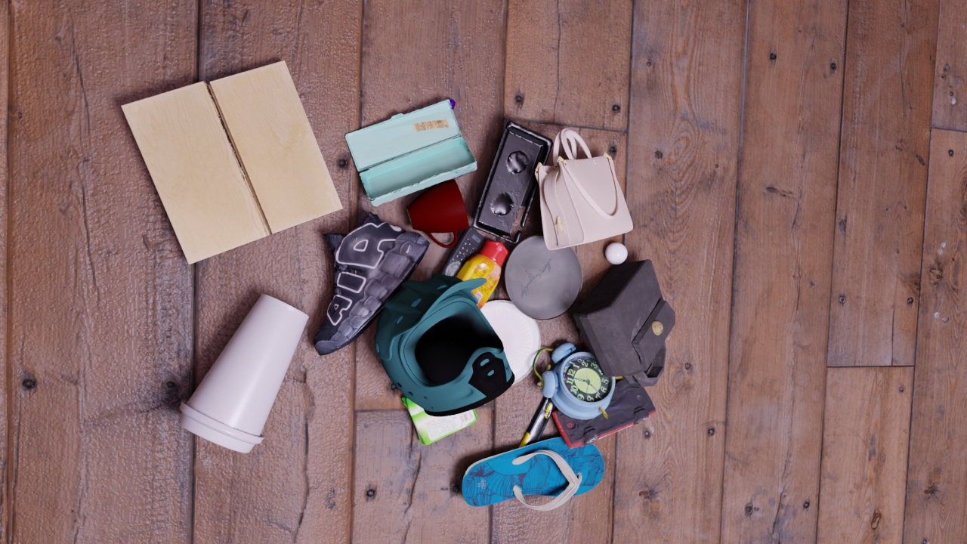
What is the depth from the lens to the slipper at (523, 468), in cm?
123.1
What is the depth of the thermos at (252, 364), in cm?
105.8
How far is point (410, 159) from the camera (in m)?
1.118
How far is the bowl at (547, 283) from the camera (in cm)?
122.8
